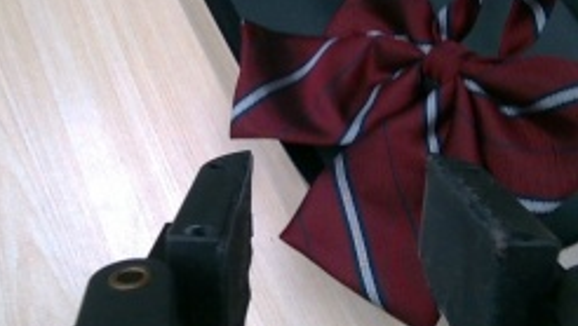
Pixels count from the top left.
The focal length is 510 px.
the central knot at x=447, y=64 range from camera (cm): 19.4
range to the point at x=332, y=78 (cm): 21.5
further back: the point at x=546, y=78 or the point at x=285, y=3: point at x=285, y=3
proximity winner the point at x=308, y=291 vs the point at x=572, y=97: point at x=572, y=97
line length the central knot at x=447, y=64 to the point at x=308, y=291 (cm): 10.7
